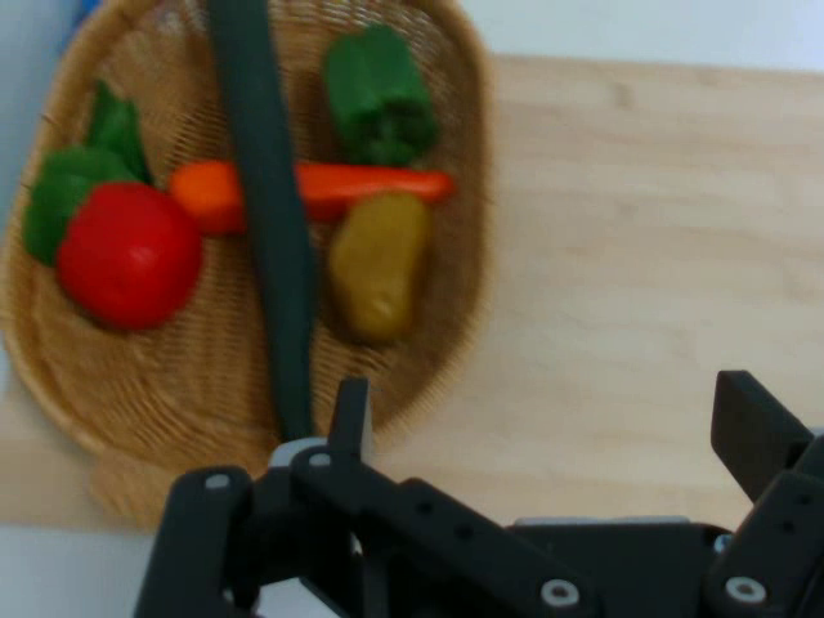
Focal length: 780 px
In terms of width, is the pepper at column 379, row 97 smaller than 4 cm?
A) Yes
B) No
B)
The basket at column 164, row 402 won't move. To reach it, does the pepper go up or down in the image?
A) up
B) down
B)
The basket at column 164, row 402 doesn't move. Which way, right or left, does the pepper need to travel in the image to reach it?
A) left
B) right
A)
